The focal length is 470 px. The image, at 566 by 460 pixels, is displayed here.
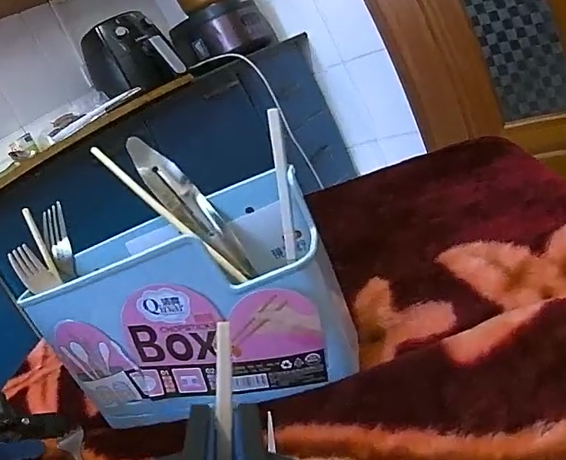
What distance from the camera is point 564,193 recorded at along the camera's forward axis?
32.8 centimetres

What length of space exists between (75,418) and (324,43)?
4.833 ft

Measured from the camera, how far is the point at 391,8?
4.173 ft

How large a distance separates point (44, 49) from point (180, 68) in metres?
0.52

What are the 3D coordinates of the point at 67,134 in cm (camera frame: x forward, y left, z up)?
(106.2, 52.1, 25.2)

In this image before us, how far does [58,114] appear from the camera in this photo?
1357 mm

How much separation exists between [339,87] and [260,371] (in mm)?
1481

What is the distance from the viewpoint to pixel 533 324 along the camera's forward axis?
0.742ft

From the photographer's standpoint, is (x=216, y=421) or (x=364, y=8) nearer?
(x=216, y=421)

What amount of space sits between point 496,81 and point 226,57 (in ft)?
2.61

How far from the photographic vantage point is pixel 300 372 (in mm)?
260

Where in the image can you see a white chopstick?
[222,373]

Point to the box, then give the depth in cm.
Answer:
(295, 319), 24.4 cm

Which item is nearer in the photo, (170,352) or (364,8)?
(170,352)

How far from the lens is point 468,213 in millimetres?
366

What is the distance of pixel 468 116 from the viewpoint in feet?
4.43

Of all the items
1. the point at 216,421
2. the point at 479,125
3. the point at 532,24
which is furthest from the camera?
the point at 479,125

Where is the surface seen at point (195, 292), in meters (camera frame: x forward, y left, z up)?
(0.241, 0.045, -0.033)

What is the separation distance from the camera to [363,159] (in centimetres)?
170.8
